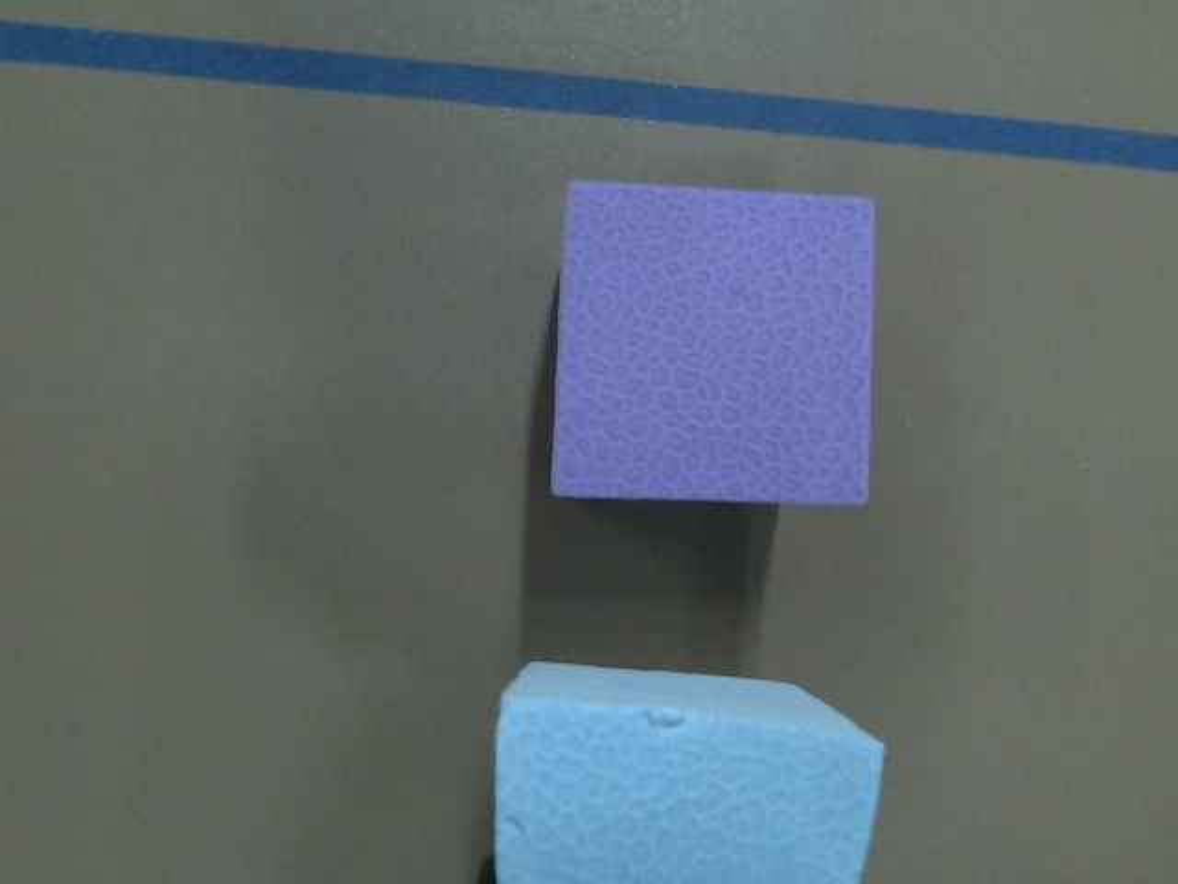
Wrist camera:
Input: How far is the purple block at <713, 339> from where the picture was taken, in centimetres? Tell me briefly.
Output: The camera is separated from the purple block at <713, 339> by 16.3 centimetres.
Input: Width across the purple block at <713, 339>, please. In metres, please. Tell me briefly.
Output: Measured across, the purple block at <713, 339> comes to 0.060 metres.
